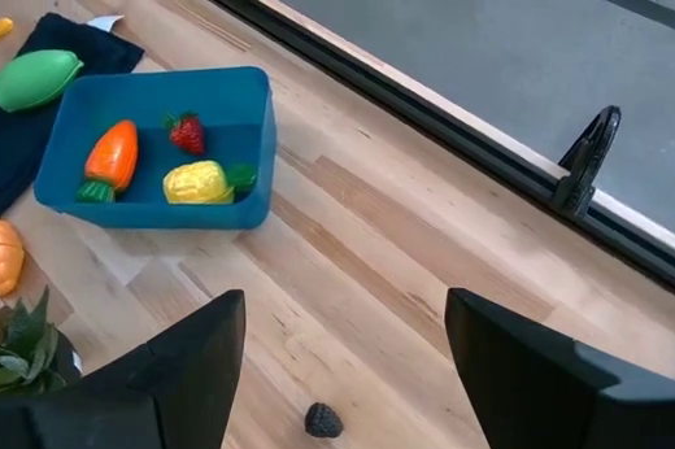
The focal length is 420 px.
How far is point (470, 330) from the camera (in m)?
0.091
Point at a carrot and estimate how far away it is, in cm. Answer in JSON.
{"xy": [113, 156], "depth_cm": 37.6}
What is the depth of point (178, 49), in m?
0.456
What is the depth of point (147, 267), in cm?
37.0
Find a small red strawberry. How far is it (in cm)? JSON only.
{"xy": [186, 129], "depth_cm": 37.9}
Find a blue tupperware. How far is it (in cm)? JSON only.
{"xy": [226, 92], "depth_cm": 37.2}
